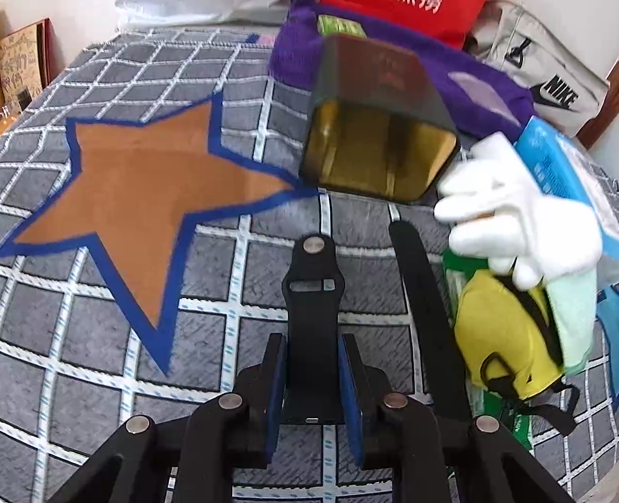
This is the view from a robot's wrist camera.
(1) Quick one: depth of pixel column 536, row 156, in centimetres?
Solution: 22.0 centimetres
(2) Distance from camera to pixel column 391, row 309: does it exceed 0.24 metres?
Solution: no
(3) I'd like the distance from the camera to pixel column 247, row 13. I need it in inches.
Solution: 11.2 inches
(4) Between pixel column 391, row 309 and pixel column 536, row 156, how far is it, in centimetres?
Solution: 22.5 centimetres
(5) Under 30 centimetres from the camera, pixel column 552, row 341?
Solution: yes
